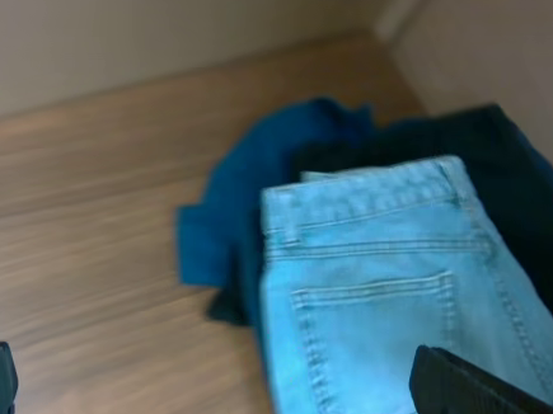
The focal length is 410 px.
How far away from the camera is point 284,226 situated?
0.359 metres

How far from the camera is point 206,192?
1.375 feet

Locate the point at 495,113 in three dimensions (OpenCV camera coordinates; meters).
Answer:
(0.208, -0.090, 0.427)

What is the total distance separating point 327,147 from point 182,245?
17.6cm

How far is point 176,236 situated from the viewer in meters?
0.393

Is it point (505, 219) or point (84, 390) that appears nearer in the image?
point (84, 390)

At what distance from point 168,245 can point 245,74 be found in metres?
0.238

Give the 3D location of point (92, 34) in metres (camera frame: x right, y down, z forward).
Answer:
(-0.168, -0.157, 0.357)

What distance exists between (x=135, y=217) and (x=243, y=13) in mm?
241

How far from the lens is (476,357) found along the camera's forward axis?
34.2 centimetres

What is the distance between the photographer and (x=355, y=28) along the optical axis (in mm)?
567

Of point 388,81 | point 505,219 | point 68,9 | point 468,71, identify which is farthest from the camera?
point 388,81

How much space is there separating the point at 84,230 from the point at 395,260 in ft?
0.936

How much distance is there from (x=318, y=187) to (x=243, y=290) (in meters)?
0.112

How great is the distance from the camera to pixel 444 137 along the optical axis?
42.8cm

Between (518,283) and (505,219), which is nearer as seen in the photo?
(518,283)

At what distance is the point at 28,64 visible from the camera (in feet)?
1.149

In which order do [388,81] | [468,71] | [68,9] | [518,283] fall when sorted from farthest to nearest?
1. [388,81]
2. [468,71]
3. [518,283]
4. [68,9]

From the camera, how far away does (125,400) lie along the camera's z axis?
0.332m

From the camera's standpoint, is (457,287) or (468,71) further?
(468,71)

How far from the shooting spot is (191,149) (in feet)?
1.456

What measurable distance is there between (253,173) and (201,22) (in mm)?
163

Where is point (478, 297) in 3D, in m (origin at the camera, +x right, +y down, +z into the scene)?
(0.161, 0.074, 0.354)
